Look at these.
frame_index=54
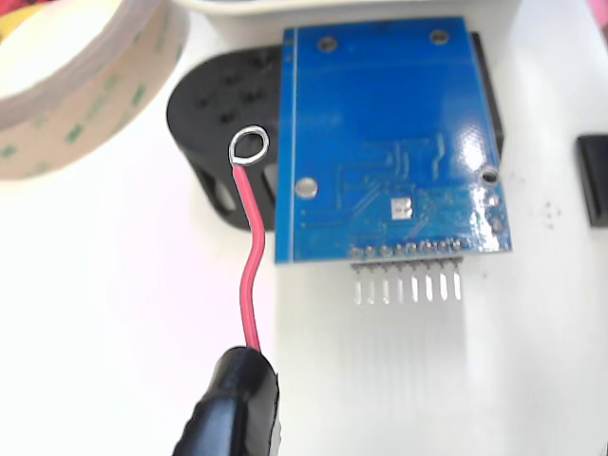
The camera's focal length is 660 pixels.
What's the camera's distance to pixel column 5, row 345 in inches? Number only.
13
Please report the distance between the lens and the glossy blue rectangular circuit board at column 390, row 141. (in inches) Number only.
10
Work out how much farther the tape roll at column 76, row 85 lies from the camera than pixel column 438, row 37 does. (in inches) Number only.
2
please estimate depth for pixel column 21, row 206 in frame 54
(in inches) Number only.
14
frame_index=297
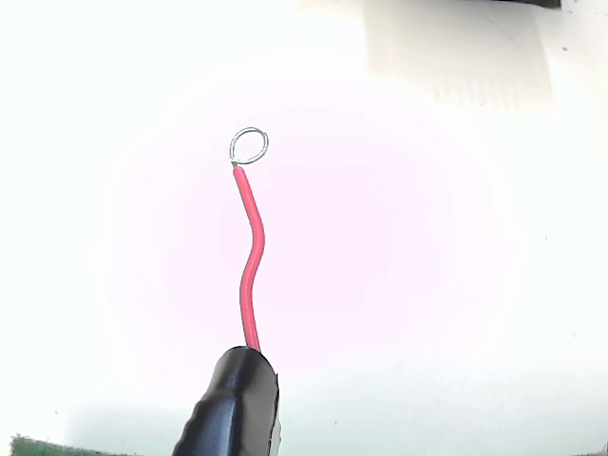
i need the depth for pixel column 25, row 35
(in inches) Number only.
12
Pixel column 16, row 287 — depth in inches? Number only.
10
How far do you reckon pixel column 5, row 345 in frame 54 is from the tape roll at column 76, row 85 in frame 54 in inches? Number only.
6
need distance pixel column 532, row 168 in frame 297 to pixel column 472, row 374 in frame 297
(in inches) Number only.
4
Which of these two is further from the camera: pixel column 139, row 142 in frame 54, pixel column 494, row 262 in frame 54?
pixel column 139, row 142 in frame 54
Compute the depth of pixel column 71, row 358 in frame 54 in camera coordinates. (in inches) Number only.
12
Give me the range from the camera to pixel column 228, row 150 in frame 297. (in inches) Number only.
11
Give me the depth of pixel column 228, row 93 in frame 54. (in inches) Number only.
11
